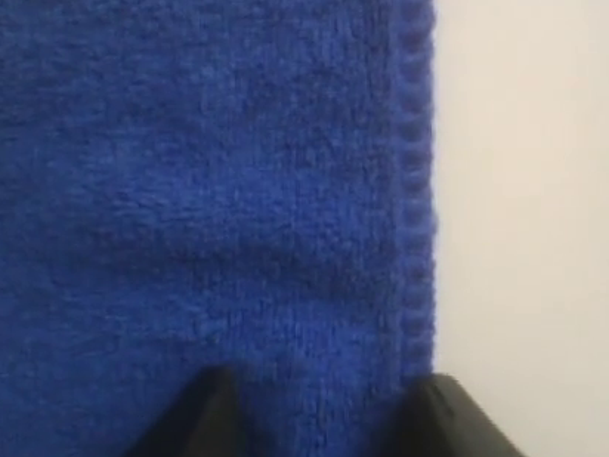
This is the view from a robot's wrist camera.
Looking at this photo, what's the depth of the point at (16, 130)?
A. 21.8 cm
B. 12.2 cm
B
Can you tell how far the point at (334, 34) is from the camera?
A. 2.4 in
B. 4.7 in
B
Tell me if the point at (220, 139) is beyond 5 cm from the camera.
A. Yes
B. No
A
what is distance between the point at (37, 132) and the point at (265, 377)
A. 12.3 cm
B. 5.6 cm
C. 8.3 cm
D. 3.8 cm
B
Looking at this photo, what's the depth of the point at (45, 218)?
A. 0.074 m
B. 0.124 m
B
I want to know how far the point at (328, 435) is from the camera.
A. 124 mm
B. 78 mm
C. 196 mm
A
